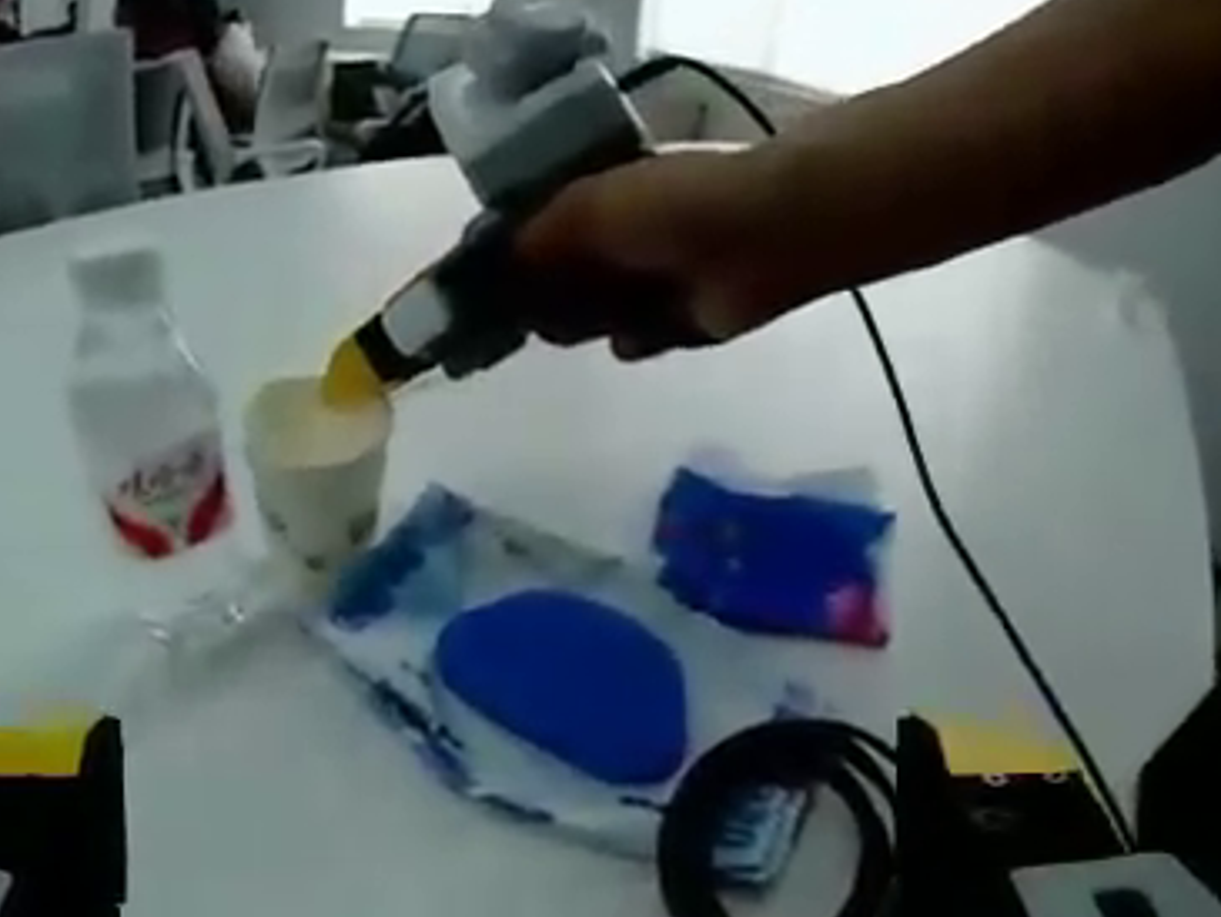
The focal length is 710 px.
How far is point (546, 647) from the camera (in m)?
0.285
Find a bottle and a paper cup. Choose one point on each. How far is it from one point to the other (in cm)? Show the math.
Bottle: at (142, 393), depth ≈ 20.8 cm
Paper cup: at (319, 453), depth ≈ 27.8 cm
Offset across the image ≈ 4.8 cm
Depth offset = 27.8 - 20.8 = 7.0 cm
Distance = √(offset across the image² + depth offset²) = √(4.8² + 7.0²) = 8.5 cm
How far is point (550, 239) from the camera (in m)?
0.251
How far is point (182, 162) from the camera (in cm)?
183.9
